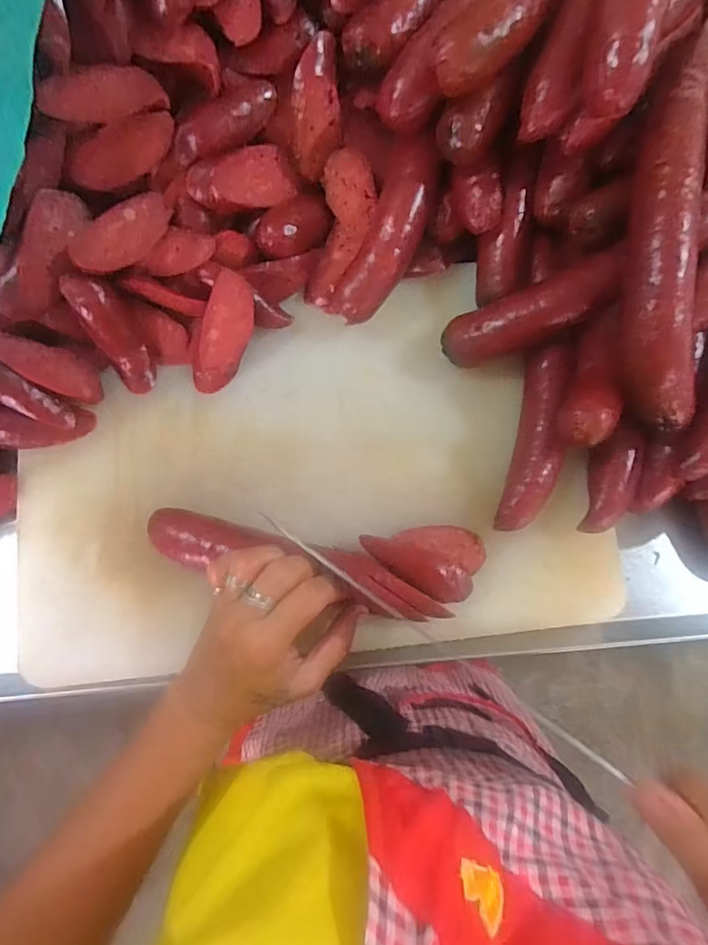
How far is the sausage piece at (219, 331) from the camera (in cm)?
37.8
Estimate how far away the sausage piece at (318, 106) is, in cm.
35.0
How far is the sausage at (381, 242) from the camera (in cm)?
38.0
